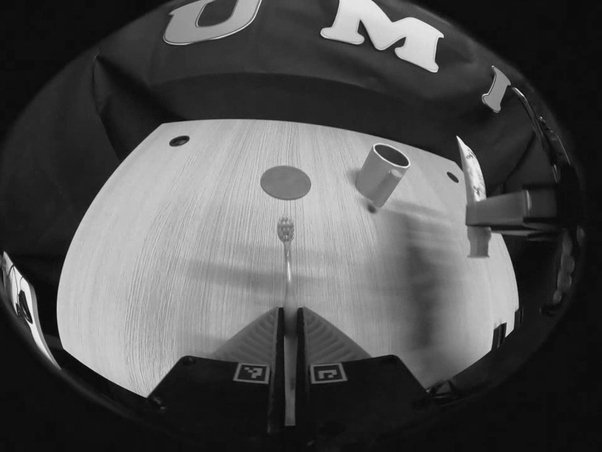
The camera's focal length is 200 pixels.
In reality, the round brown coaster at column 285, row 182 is 3.5 inches wide.
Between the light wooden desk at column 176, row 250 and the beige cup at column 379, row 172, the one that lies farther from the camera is the beige cup.
